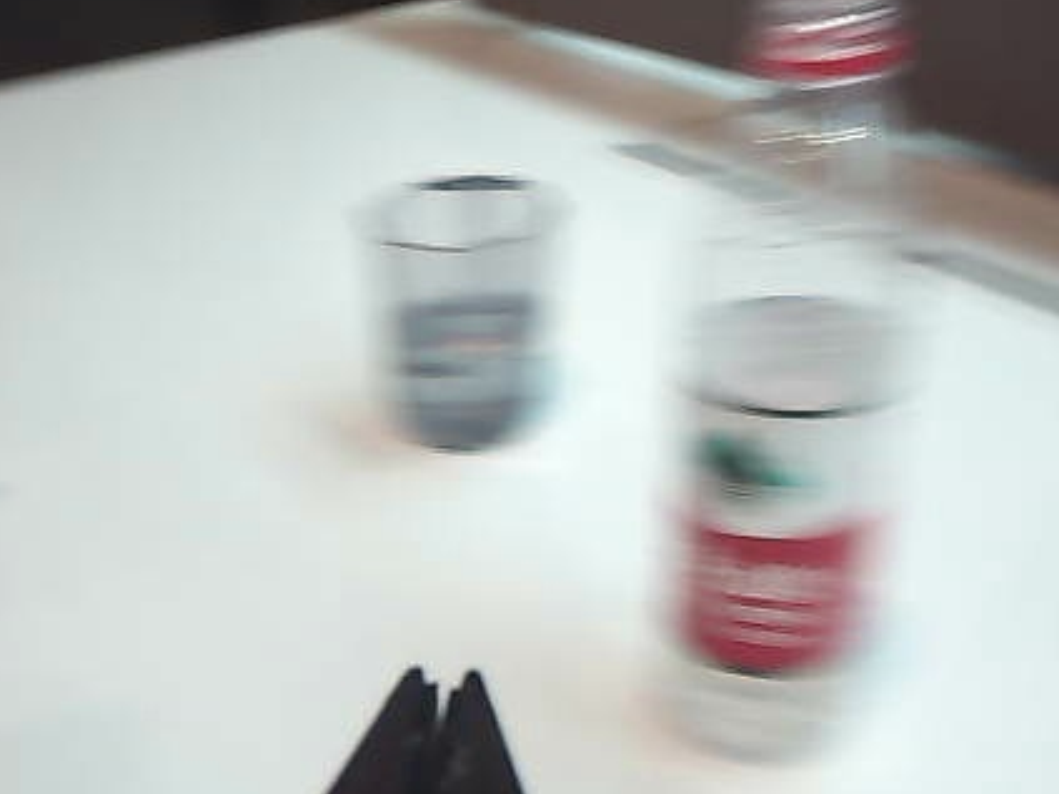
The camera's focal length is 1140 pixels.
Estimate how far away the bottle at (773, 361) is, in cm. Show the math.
Actual size ≈ 5.0 cm
Opposite edges: (695, 354), (895, 372)
Size in pixels = √((895 - 695)² + (372 - 354)²) = 201 px
Distance from the camera = focal length × actual size / size in pixels = 1140 × 5.0 / 201 = 28.4 cm
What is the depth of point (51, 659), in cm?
39.9
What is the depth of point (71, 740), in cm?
36.7
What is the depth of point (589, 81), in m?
0.992
